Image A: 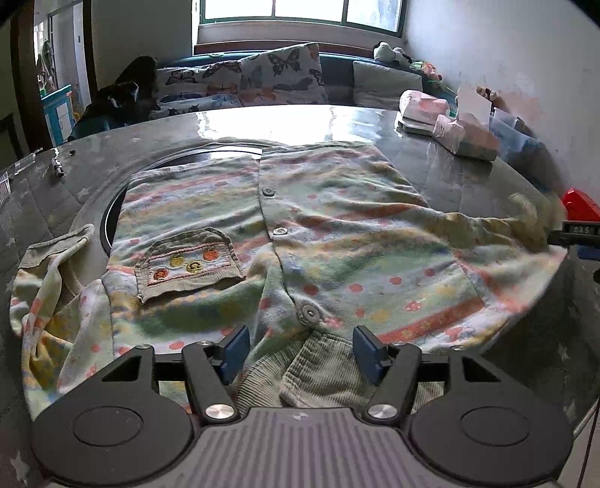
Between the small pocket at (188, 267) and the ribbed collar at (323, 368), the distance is 129 mm.
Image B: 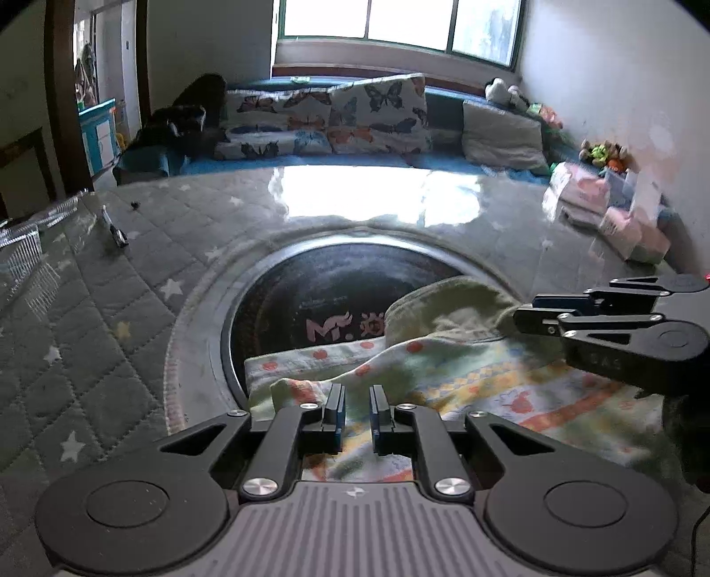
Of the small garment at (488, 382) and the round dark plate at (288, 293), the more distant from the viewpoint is the round dark plate.
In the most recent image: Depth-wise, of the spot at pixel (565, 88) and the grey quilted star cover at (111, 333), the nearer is the grey quilted star cover at (111, 333).
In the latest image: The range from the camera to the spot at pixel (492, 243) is 361 mm.
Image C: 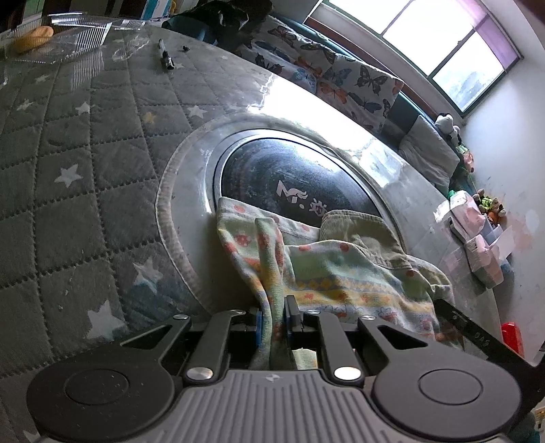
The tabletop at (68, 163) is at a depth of 149 mm.
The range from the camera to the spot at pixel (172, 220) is 176 mm.
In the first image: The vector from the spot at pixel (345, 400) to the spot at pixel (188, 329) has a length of 106 mm.
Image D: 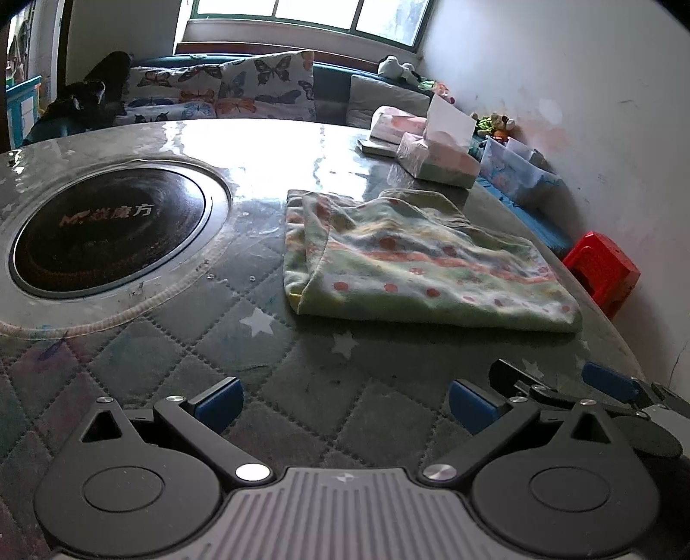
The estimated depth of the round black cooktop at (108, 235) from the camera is 237 mm.
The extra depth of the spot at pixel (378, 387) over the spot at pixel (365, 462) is 38 mm.
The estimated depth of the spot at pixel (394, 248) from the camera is 282 mm.
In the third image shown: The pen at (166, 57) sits 284 mm from the camera.
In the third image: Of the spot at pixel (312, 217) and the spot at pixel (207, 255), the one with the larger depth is the spot at pixel (312, 217).
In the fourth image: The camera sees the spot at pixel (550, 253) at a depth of 444 mm.
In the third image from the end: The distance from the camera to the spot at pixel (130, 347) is 210 mm.
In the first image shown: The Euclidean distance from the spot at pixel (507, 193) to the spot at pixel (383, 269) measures 342 mm.
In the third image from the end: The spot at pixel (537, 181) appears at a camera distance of 1564 mm.
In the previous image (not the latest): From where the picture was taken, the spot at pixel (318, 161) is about 324 mm away.
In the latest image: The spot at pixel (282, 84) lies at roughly 1545 mm from the camera.
